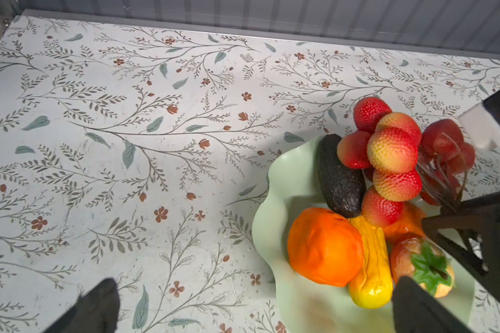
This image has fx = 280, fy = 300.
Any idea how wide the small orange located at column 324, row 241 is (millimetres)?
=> 78 mm
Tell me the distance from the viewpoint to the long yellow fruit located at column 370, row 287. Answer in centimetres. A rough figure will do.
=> 27 cm
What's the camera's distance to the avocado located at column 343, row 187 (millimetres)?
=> 285 mm
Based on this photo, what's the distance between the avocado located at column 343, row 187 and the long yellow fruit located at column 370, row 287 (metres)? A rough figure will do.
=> 0.10 m
